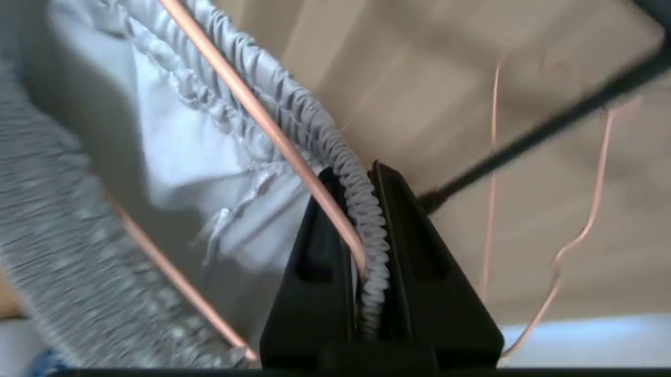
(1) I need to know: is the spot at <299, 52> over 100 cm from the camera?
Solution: No.
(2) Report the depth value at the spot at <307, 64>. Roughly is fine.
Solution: About 72 cm from the camera.
